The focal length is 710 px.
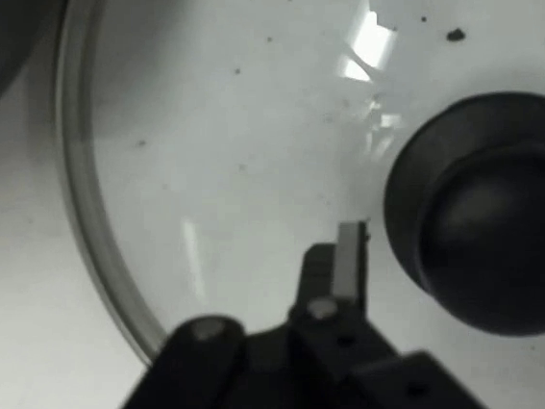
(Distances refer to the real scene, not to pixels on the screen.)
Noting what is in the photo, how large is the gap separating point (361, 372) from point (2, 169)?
0.171 meters

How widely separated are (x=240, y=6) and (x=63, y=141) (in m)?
0.068

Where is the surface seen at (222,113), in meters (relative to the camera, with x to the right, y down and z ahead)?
(-0.014, -0.027, 0.214)

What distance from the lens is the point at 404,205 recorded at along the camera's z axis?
0.620 ft

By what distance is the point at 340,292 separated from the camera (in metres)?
0.131

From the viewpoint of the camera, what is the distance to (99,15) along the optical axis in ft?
0.687

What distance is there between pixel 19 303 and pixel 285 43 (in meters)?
0.130

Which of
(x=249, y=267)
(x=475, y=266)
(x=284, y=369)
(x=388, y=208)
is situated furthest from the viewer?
(x=249, y=267)

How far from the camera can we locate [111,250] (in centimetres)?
23.8

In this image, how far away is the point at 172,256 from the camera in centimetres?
23.6

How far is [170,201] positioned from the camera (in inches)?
8.99

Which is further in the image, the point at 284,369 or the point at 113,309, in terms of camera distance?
the point at 113,309

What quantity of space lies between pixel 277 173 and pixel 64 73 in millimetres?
68

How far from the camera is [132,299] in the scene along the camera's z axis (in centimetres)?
24.4

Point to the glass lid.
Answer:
(294, 134)

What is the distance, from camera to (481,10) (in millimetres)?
187

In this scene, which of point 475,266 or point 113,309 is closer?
point 475,266

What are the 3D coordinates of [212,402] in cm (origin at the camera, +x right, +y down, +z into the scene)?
(-0.8, 2.8, 10.2)
